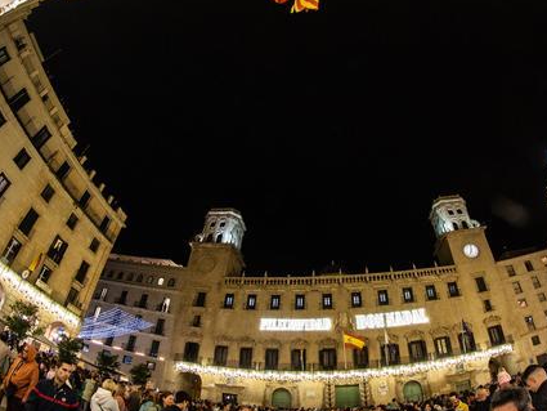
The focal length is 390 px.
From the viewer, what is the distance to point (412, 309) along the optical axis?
41.6 m

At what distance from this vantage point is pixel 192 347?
42.9 metres

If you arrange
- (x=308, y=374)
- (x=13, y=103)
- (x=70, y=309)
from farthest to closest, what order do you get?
(x=308, y=374)
(x=70, y=309)
(x=13, y=103)

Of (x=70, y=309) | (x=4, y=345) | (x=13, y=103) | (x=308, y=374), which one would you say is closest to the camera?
(x=4, y=345)

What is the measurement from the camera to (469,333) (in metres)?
39.2

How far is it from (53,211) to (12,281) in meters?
6.01

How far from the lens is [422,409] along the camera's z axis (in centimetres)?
1338

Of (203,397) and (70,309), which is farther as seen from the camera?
(203,397)

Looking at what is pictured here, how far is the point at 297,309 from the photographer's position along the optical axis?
143ft

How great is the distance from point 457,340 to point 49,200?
3866cm

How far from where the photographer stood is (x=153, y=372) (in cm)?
4322

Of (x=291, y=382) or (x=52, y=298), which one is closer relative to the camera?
(x=52, y=298)

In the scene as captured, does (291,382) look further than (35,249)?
Yes

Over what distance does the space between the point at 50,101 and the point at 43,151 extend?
3.75 meters

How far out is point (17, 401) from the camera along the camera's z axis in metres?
7.95

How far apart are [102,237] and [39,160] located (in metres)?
9.36

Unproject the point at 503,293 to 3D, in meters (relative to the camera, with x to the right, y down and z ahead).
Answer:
(25.54, 9.57, 41.33)

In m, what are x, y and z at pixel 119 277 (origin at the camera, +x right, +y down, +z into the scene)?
(-18.31, 8.48, 51.52)

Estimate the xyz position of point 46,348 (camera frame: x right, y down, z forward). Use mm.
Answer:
(-14341, 9047, 28370)

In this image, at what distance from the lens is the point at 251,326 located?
4280 centimetres

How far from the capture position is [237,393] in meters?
39.7

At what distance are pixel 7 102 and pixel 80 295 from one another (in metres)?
15.4

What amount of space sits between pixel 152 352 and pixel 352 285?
869 inches
